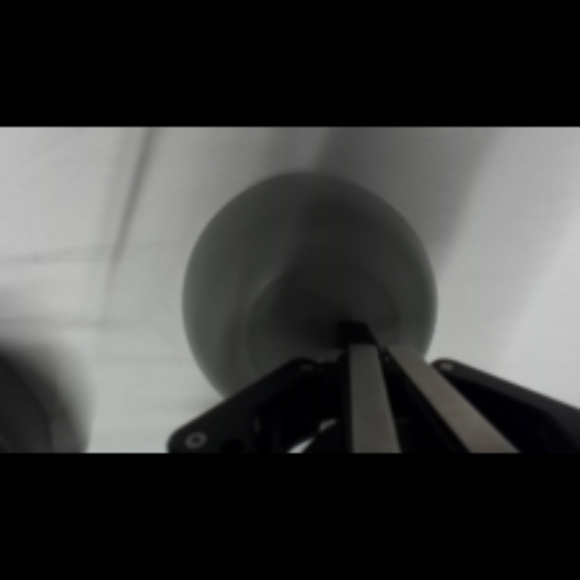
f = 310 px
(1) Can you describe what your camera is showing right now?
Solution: I'm looking down at a round, grey bowl-like object on a pale, creased surface, with my gripper's jaws reaching over its lower part. Part of another dark, rounded object shows at the lower left edge. The picture is dim and a little blurry, with black bands above and below it.
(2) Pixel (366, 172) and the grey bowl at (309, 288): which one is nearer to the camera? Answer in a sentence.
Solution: Of pixel (366, 172) and the grey bowl at (309, 288), the one in front from the camera's view is the grey bowl at (309, 288).
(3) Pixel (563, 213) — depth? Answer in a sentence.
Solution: From where the picture was taken, pixel (563, 213) is about 22.7 cm away.
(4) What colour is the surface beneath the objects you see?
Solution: It's a pale, whitish grey.
